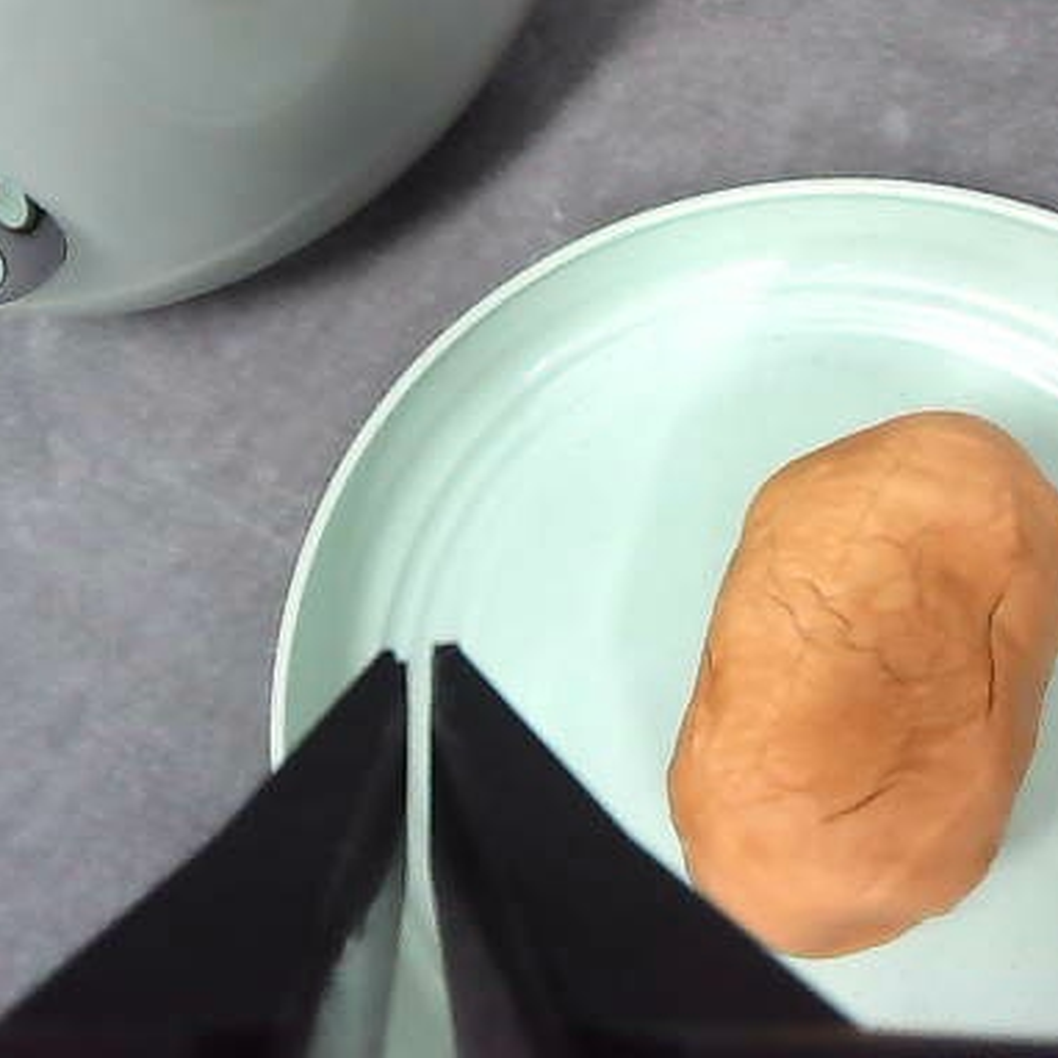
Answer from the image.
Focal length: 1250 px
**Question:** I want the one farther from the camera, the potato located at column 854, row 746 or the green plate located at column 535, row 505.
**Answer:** the green plate

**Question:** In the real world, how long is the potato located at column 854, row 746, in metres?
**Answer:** 0.087 metres

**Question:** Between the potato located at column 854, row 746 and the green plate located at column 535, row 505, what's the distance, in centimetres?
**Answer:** 10.0 centimetres

